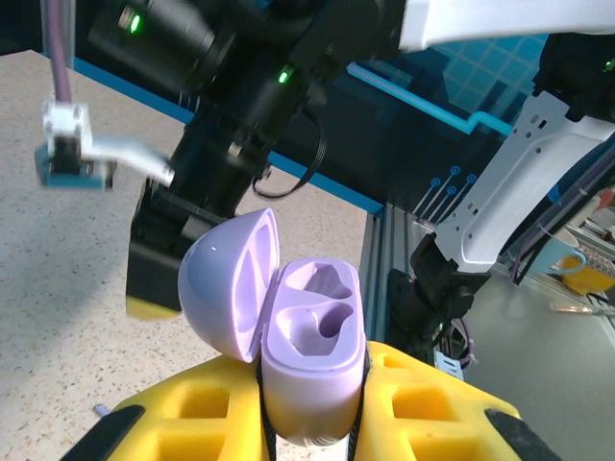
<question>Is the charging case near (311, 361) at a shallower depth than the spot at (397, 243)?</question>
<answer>Yes</answer>
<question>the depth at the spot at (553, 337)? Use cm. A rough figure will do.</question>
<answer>66 centimetres</answer>
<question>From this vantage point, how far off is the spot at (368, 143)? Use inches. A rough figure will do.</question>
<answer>29 inches</answer>
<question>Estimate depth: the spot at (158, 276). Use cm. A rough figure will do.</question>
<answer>23 centimetres</answer>
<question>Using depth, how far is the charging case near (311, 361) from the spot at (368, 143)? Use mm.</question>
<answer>703 millimetres</answer>
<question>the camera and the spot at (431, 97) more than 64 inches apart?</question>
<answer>No</answer>
